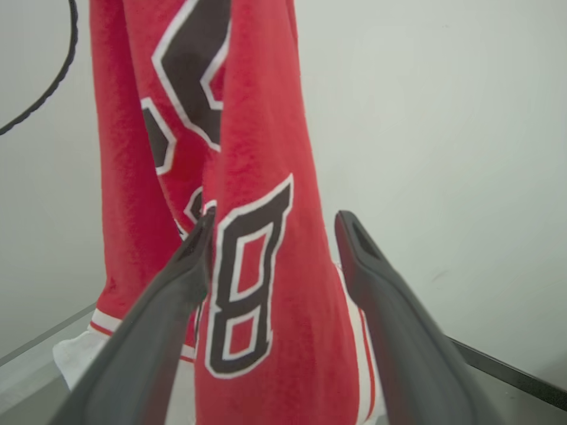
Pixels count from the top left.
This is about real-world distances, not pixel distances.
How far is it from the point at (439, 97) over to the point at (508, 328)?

~0.403 meters

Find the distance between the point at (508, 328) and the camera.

~0.513 meters

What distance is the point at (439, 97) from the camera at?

~0.455 meters

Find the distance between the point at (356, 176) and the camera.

~0.592 meters

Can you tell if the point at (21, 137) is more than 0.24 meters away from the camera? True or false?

true

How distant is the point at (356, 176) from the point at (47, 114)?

~0.581 meters

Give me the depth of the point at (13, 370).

~0.499 meters

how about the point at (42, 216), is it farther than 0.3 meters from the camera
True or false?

true

